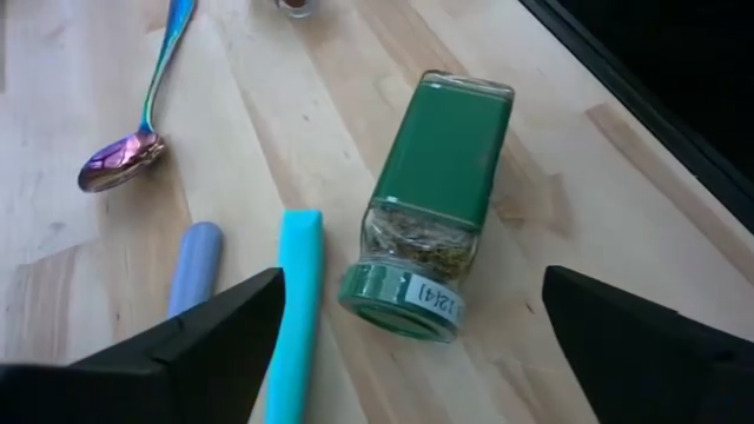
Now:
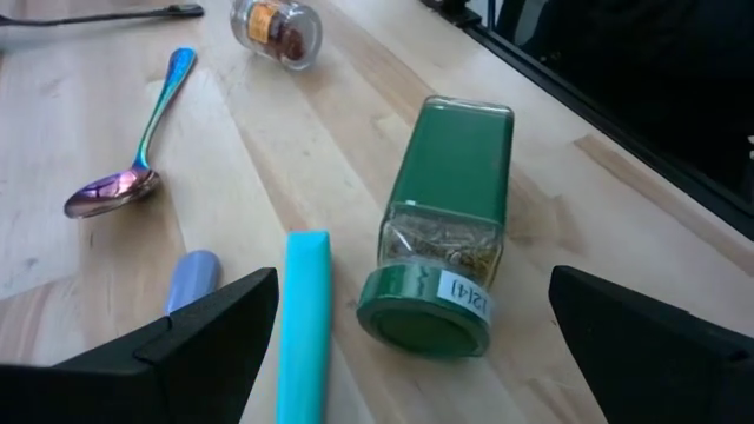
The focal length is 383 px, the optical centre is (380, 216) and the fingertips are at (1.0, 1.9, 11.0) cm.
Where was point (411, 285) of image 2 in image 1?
[382, 288]
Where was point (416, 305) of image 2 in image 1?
[386, 306]
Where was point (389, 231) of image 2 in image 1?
[370, 226]
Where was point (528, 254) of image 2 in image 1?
[516, 237]
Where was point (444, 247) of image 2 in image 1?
[421, 245]
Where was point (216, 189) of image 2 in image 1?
[218, 156]
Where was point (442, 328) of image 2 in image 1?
[411, 322]
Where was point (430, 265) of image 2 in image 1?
[403, 268]
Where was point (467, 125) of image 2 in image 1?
[461, 109]
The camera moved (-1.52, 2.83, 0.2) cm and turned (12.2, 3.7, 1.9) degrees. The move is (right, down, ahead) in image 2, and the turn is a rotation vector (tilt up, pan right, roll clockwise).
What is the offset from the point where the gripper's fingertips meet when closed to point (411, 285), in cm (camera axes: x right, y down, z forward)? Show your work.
Match in image 1: (382, 288)
Lens distortion: small
Without the rotation = (382, 288) rotated by (-12.2, -3.7, -1.9) degrees = (360, 378)
Disparity in y = 378 - 285 = 93 px
Pixels from centre = 378 - 216 = 162 px
Depth = (focal length * move down - pixels from centre * move ahead) / disparity = (383 * 2.83 - 162 * 0.2) / 93 = (1083.89 - 32.4) / 93 = 1051.49 / 93 = 11.3 cm
Right of the camera = (x - centre x) * depth / focal length = (411 - 380) * 11.3 / 383 = 0.9 cm
Down from the camera = (y - centre y) * depth / focal length = (285 - 216) * 11.3 / 383 = 2.0 cm
From the fingertips = (right, down, depth) - fingertips = (0.9, 2.0, 11.3) - (1.0, 1.9, 11.0) = (-0.1, 0.1, 0.3) cm
Is that point where the fingertips would close? yes
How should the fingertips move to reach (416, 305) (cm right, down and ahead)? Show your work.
Match in image 1: (386, 306)
Lens distortion: small
Without the rotation = (386, 306) rotated by (-12.2, -3.7, -1.9) degrees = (365, 398)
Disparity in y = 398 - 305 = 93 px
Pixels from centre = 398 - 216 = 182 px
Depth = (focal length * move down - pixels from centre * move ahead) / disparity = (383 * 2.83 - 182 * 0.2) / 93 = (1083.89 - 36.4) / 93 = 1047.49 / 93 = 11.3 cm
Right of the camera = (x - centre x) * depth / focal length = (416 - 380) * 11.3 / 383 = 1.1 cm
Down from the camera = (y - centre y) * depth / focal length = (305 - 216) * 11.3 / 383 = 2.6 cm
From the fingertips = (right, down, depth) - fingertips = (1.1, 2.6, 11.3) - (1.0, 1.9, 11.0) = (0.1, 0.7, 0.3) cm
Is that point where the fingertips would close? yes
